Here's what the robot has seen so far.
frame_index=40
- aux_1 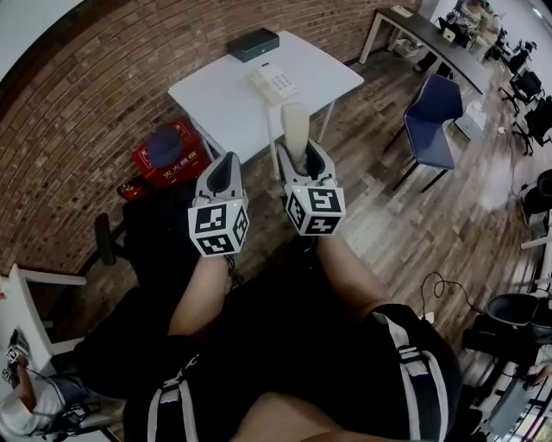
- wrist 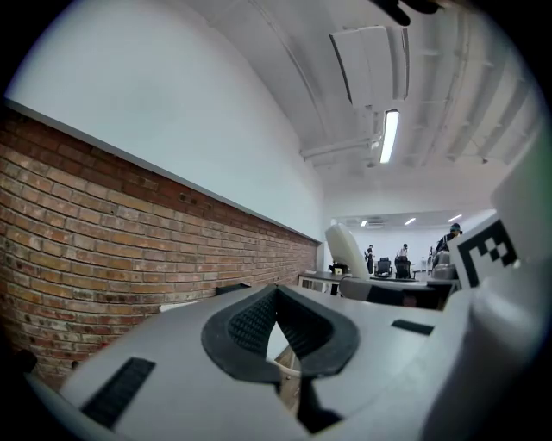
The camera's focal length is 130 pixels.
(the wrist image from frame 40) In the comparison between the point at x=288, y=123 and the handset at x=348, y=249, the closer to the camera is the handset at x=348, y=249.
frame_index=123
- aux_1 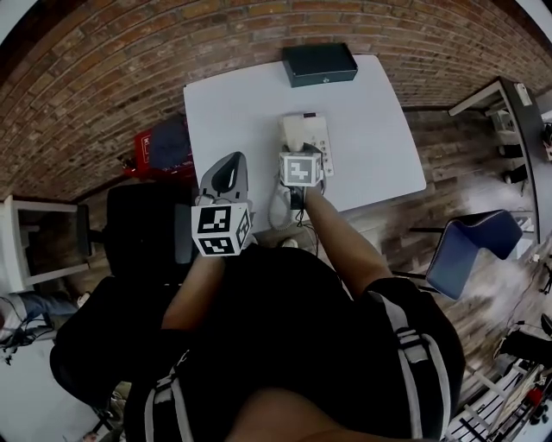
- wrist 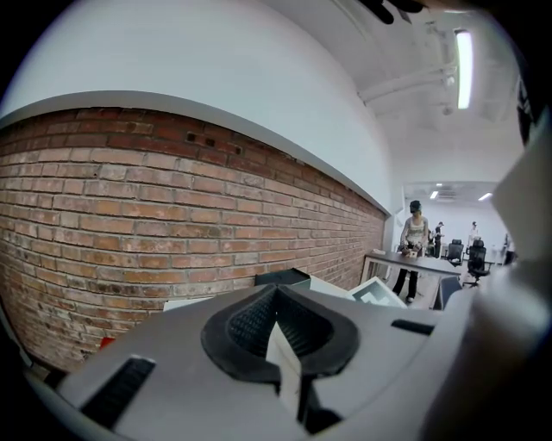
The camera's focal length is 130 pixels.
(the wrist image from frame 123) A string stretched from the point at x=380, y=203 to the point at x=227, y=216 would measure 186 centimeters.
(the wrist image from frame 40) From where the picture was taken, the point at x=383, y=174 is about 295 centimeters away.
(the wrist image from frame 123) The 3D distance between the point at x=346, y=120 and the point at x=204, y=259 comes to 139 centimeters.
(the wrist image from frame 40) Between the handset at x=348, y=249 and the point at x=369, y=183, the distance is 404 centimeters.
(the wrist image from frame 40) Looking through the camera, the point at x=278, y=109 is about 155 centimeters away.
